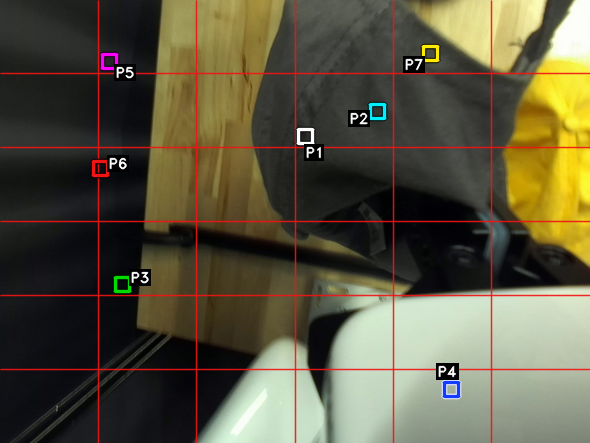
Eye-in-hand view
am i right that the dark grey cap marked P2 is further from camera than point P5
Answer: No
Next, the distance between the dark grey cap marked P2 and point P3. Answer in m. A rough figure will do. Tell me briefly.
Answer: I'd say 0.81 m.
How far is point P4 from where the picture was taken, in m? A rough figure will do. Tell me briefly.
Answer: I'd say 0.06 m.
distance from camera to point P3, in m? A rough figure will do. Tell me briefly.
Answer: Approximately 0.82 m.
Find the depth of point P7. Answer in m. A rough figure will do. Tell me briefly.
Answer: Approximately 0.11 m.
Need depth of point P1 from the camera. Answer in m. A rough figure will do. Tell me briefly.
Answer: About 0.12 m from the camera.
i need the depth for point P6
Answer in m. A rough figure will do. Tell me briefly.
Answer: Looks like 0.66 m.
